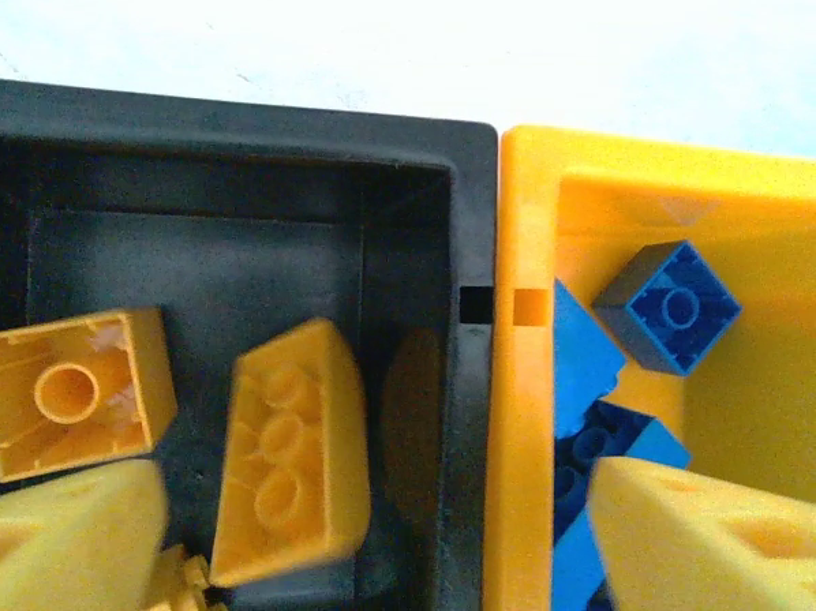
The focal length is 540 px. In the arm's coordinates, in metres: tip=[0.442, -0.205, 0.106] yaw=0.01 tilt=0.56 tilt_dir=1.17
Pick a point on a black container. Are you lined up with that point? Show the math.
Black container: pixel (250, 221)
Going straight down, the gripper lands at: (337, 440)
Gap right in the image ≈ -0.019 m
Gap up in the image ≈ 0.059 m
Image right, in the arm's axes = (cos(yaw), sin(yaw)) = (cos(0.01), sin(0.01)) = (1.000, 0.010)
Image up, in the arm's axes = (-sin(yaw), cos(yaw)) = (-0.010, 1.000)
Move = gap right × image right + gap up × image up = -0.019 × (1.000, 0.010) + 0.059 × (-0.010, 1.000) = (-0.020, 0.059) m
Target = tip + move = (0.442, -0.205) + (-0.020, 0.059) = (0.422, -0.146) m
Length of the move = √((-0.020)² + 0.059²) = 0.062 m
Lined up (within 0.02 m)? 0.062 ≥ 0.02, so no
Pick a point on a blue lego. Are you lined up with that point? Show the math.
Blue lego: pixel (666, 307)
Going straight down, the gripper lands at: (337, 440)
Gap right in the image ≈ 0.112 m
Gap up in the image ≈ 0.032 m
Image right, in the arm's axes = (cos(yaw), sin(yaw)) = (cos(0.01), sin(0.01)) = (1.000, 0.010)
Image up, in the arm's axes = (-sin(yaw), cos(yaw)) = (-0.010, 1.000)
Move = gap right × image right + gap up × image up = 0.112 × (1.000, 0.010) + 0.032 × (-0.010, 1.000) = (0.112, 0.033) m
Target = tip + move = (0.442, -0.205) + (0.112, 0.033) = (0.554, -0.172) m
Length of the move = √(0.112² + 0.033²) = 0.117 m
Lined up (within 0.02 m)? 0.117 ≥ 0.02, so no
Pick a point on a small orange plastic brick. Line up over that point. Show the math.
Small orange plastic brick: pixel (77, 389)
Going straight down, the gripper lands at: (337, 440)
Gap right in the image ≈ -0.062 m
Gap up in the image ≈ 0.013 m
Image right, in the arm's axes = (cos(yaw), sin(yaw)) = (cos(0.01), sin(0.01)) = (1.000, 0.010)
Image up, in the arm's axes = (-sin(yaw), cos(yaw)) = (-0.010, 1.000)
Move = gap right × image right + gap up × image up = -0.062 × (1.000, 0.010) + 0.013 × (-0.010, 1.000) = (-0.062, 0.012) m
Target = tip + move = (0.442, -0.205) + (-0.062, 0.012) = (0.380, -0.193) m
Length of the move = √((-0.062)² + 0.012²) = 0.063 m
Lined up before moving (within 0.02 m)? 0.063 ≥ 0.02, so no
